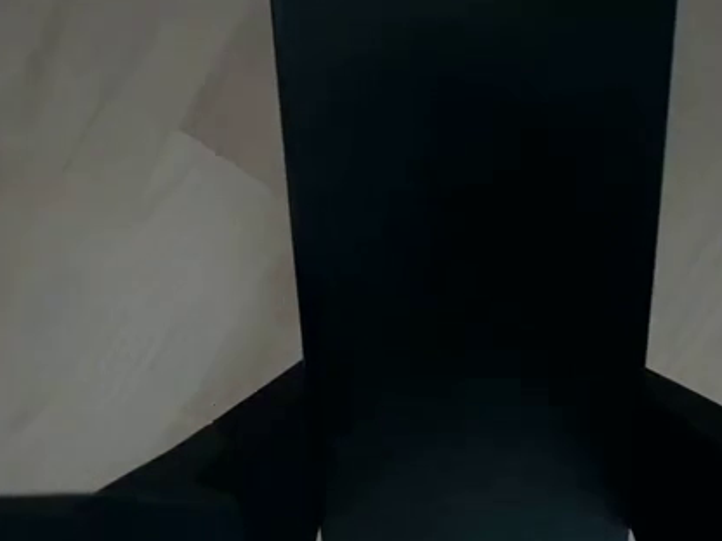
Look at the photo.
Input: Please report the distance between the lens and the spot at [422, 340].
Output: 0.078 metres
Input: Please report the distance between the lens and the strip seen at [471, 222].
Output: 0.072 metres
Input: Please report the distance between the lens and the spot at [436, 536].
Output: 0.088 metres
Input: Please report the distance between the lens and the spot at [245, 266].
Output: 0.171 metres
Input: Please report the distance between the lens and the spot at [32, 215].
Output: 0.170 metres
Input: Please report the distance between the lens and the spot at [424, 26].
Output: 0.067 metres
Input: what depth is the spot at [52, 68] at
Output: 0.161 metres
